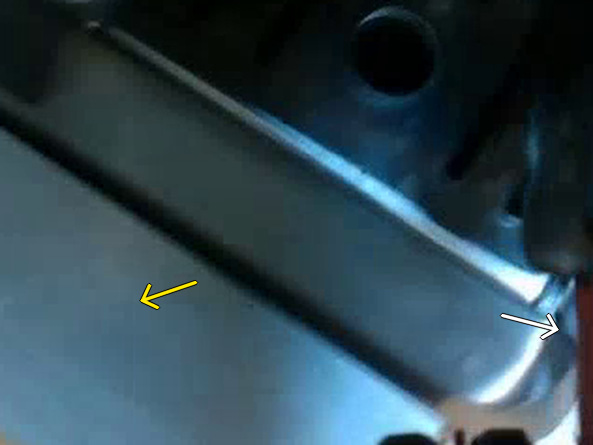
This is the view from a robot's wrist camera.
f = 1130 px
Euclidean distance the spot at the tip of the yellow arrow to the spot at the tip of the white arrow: 3.4 inches.
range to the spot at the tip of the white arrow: 9.3 inches.
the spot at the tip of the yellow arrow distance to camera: 9.3 inches.
